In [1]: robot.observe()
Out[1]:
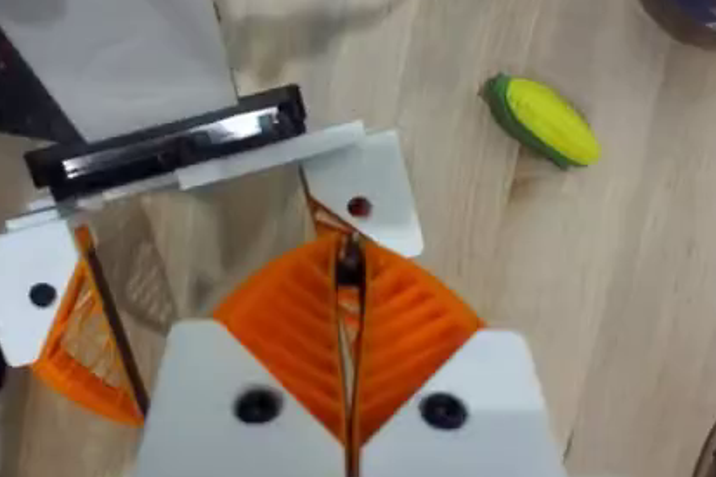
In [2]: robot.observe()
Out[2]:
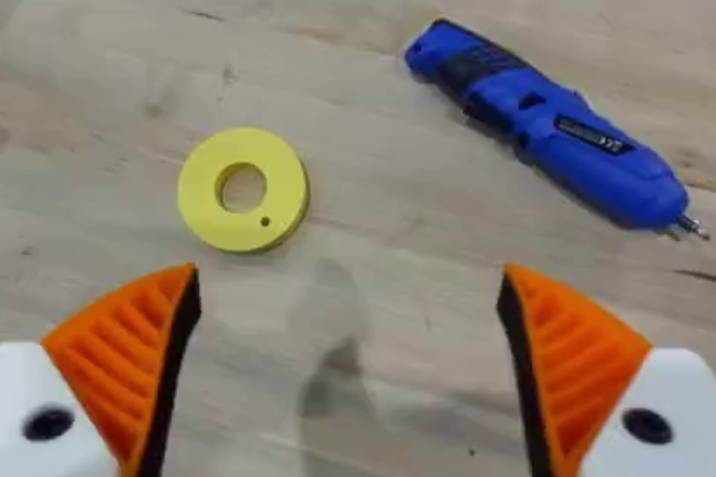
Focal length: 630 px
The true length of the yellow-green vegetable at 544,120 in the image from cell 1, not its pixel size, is 9 centimeters.
